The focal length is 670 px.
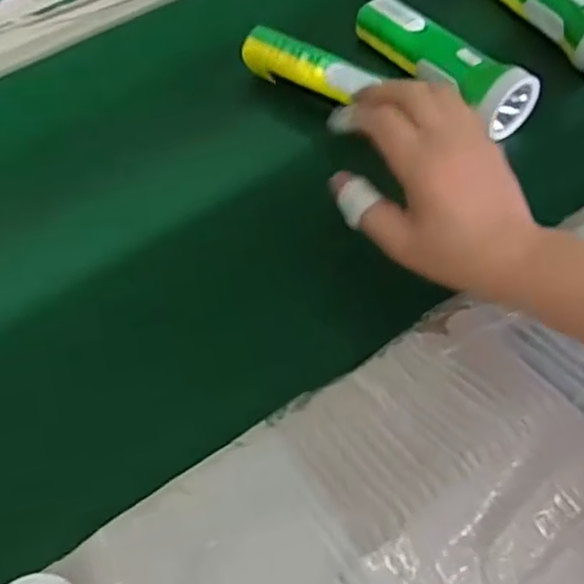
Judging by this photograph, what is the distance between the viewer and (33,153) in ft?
1.804

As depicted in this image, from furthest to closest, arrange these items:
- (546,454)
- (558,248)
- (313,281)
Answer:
(313,281) > (546,454) > (558,248)

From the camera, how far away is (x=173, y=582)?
35.2 centimetres

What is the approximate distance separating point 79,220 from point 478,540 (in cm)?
38.4

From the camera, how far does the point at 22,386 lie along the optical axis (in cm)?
51.5

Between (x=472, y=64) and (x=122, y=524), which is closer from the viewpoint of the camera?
(x=122, y=524)

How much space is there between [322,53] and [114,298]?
257 millimetres

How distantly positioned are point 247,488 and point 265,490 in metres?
0.011

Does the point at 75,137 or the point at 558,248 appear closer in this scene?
the point at 558,248

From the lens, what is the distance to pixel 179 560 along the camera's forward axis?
359 millimetres

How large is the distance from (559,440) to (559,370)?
0.150 ft

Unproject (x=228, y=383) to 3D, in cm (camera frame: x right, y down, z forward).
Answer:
(-5.3, 7.5, 54.4)

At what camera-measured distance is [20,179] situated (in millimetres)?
543

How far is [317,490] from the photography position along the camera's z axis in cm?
38.2

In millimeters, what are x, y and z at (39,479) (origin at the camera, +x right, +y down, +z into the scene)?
(-194, 144, 503)

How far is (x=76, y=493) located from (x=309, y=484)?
222mm

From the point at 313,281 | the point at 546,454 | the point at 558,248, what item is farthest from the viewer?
the point at 313,281

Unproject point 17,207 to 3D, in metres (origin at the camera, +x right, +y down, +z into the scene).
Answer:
(-0.222, -0.068, 0.537)

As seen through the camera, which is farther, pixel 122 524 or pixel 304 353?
pixel 304 353

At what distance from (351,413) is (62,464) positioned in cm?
24.6

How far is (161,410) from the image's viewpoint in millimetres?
540

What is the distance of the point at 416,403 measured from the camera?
1.346ft

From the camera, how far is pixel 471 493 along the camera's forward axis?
0.381 m
